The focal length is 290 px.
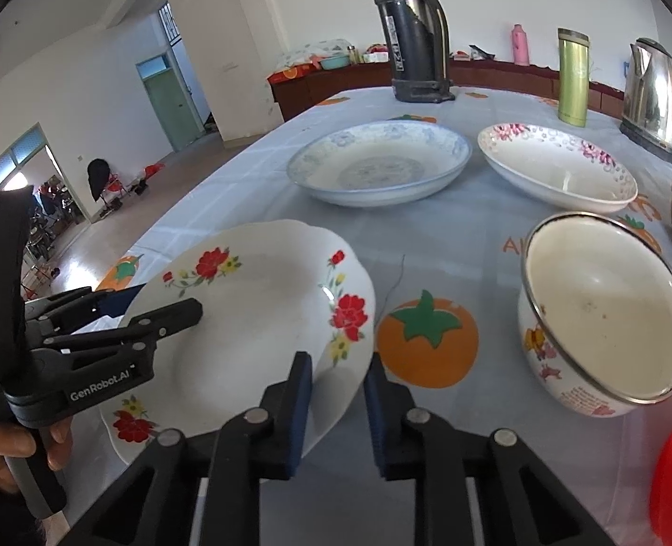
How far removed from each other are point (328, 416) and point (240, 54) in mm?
3696

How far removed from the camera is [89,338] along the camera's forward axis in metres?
0.106

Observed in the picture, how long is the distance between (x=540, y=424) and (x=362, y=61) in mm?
2681

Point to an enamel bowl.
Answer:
(603,305)

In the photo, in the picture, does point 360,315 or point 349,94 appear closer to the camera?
point 360,315

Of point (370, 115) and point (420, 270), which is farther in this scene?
point (370, 115)

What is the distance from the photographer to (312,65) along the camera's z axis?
2.114 meters

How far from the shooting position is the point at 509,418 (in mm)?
100

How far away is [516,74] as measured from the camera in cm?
138.1

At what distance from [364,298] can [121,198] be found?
5.436 m

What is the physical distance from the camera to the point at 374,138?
306 millimetres

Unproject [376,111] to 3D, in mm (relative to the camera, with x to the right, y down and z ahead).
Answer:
(74, -297, 470)

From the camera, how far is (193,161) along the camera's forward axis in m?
3.869

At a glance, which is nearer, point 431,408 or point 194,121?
point 431,408

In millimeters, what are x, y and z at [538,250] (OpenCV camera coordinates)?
(95, -12, 112)

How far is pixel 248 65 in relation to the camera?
259.0cm

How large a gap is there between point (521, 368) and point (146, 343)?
18.3cm

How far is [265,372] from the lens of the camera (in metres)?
0.148
